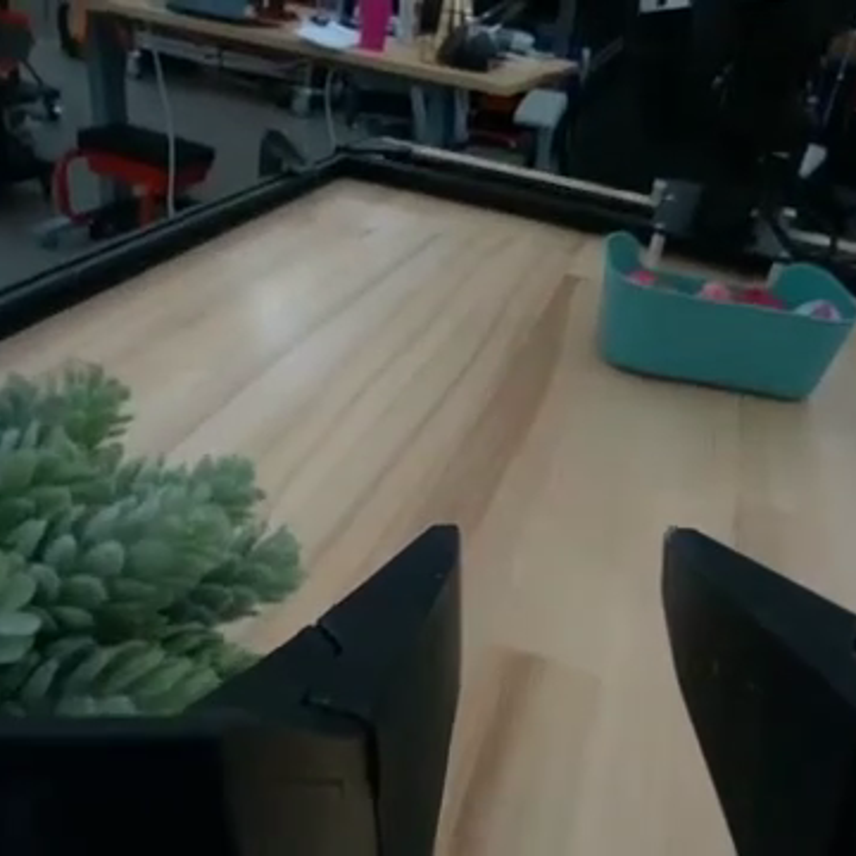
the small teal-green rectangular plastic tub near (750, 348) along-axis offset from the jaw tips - 0.352 m
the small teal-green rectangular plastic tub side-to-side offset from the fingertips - right by 0.142 m
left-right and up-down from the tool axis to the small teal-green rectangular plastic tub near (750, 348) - right by 0.142 m and down by 0.053 m
